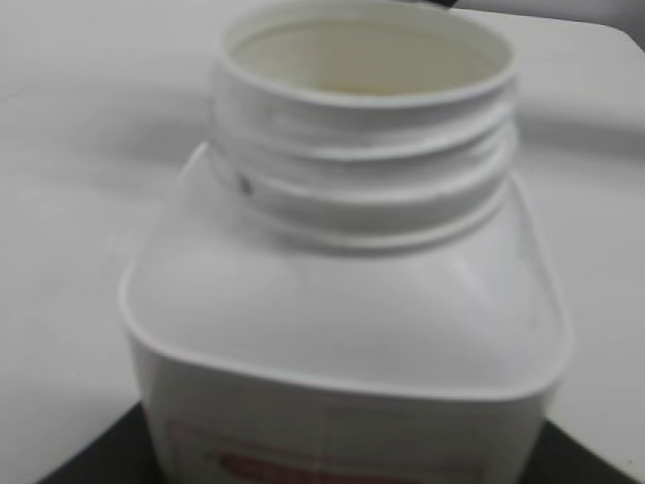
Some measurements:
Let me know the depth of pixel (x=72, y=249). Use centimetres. 20.6 centimetres
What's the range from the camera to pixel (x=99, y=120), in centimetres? 28.9 centimetres
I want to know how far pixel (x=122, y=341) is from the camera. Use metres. 0.173 metres
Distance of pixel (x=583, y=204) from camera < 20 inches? Yes
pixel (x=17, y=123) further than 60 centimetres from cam No
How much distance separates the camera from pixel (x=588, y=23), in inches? 22.2 inches
